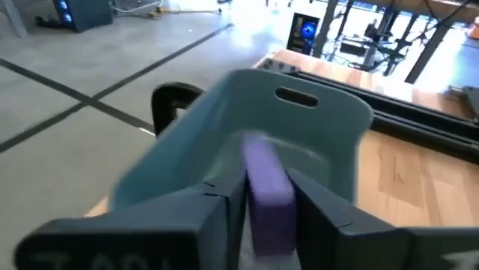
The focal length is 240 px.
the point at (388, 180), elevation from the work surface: 0.00 meters
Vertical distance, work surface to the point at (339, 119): 0.06 meters
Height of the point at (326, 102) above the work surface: 0.07 meters
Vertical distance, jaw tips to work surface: 0.11 meters
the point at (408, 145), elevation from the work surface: 0.00 meters
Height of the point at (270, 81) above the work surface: 0.07 meters
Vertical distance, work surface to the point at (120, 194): 0.08 meters
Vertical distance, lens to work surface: 0.20 meters
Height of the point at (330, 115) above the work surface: 0.06 meters
